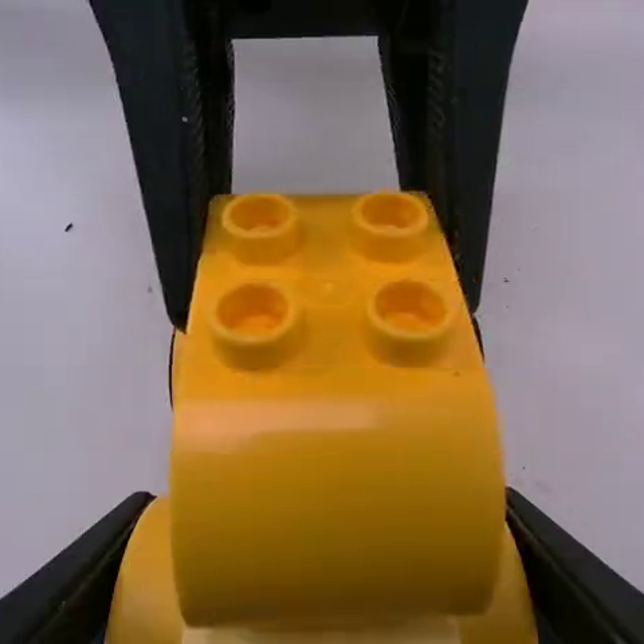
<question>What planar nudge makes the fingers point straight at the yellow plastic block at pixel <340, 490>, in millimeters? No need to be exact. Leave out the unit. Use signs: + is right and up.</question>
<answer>(+1, +35)</answer>
